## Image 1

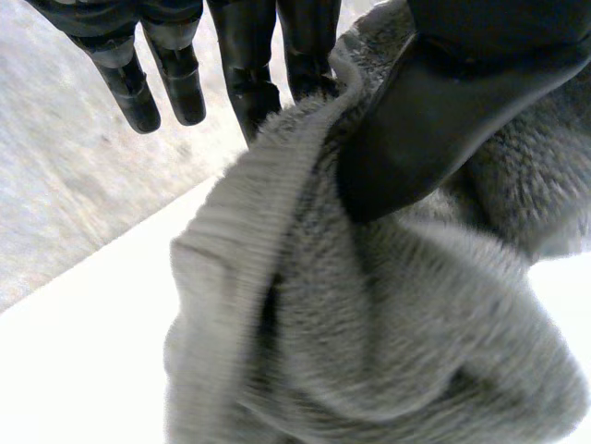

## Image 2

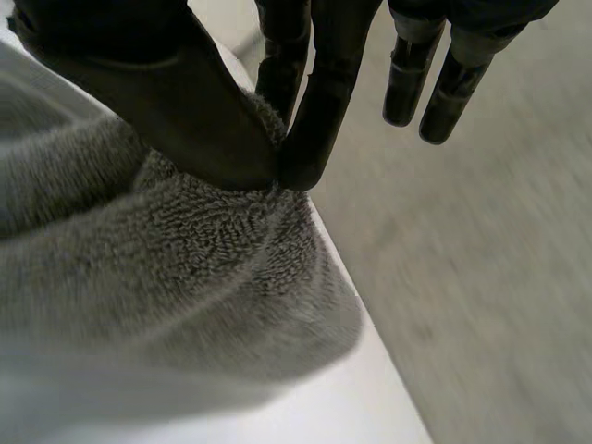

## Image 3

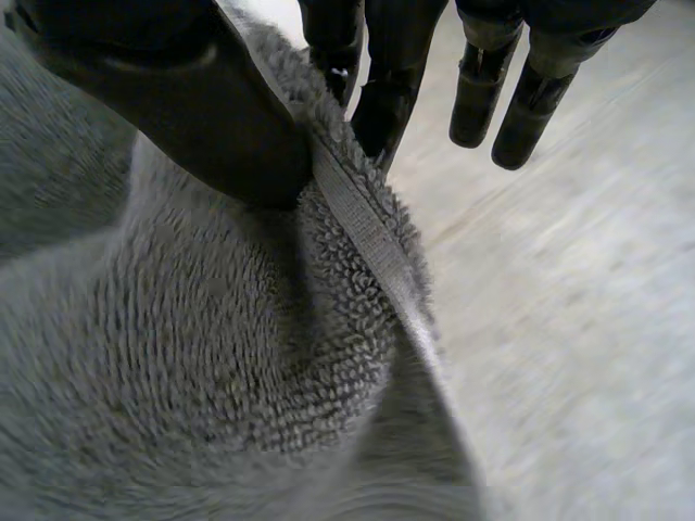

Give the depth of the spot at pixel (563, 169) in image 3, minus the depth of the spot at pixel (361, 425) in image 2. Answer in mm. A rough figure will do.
357 mm
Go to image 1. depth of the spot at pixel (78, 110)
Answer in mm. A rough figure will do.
561 mm
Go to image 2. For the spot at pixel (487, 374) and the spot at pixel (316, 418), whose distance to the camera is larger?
the spot at pixel (487, 374)
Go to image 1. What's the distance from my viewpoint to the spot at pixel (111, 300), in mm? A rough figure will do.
410 mm
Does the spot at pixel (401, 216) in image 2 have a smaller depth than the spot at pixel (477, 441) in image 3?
no
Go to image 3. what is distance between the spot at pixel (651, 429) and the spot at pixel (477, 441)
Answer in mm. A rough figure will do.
223 mm
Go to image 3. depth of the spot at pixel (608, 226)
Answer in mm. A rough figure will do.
707 mm
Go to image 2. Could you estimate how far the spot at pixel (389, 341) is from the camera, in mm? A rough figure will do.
625 mm
